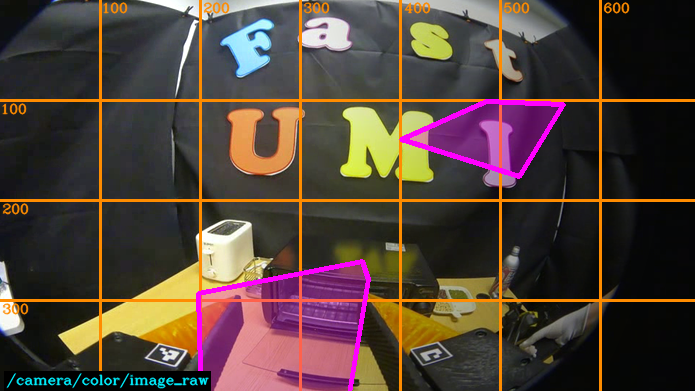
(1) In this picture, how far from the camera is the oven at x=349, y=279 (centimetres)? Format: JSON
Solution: {"estimate_cm": 35.4}
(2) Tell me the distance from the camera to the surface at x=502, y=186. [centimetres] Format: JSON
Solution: {"estimate_cm": 75.1}
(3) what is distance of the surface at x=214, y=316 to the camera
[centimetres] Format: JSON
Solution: {"estimate_cm": 9.4}
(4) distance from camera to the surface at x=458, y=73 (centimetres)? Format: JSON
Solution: {"estimate_cm": 75.1}
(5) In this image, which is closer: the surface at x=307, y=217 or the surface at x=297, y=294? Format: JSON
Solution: {"estimate": "surface at x=297, y=294"}
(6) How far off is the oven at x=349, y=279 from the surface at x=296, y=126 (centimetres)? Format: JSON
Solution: {"estimate_cm": 60.5}
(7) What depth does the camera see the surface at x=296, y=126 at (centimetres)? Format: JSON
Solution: {"estimate_cm": 74.8}
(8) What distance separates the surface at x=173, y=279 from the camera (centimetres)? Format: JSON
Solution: {"estimate_cm": 47.2}
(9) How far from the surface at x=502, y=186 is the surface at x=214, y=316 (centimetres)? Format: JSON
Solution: {"estimate_cm": 94.9}
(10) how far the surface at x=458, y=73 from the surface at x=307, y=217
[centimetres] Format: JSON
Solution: {"estimate_cm": 89.2}
